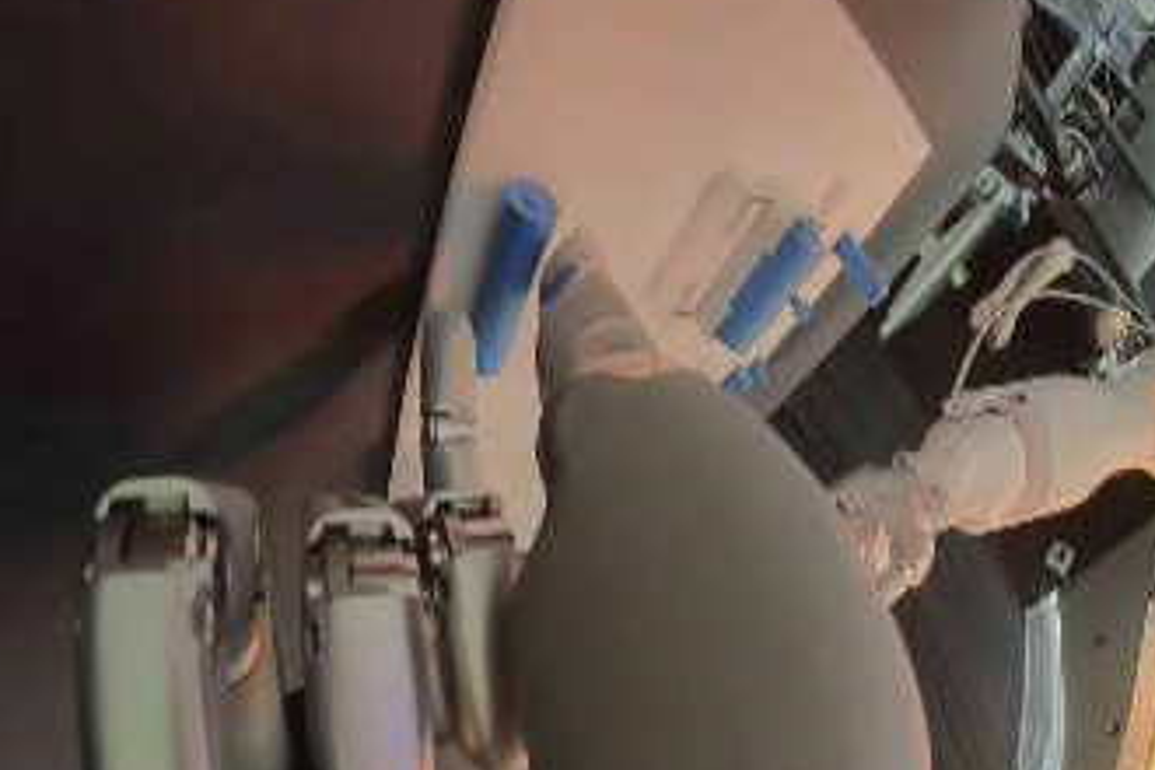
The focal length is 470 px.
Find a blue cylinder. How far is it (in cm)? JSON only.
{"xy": [530, 208], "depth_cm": 10.5}
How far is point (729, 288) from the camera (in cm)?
19.9
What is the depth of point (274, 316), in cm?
10.3
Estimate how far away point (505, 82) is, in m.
0.09
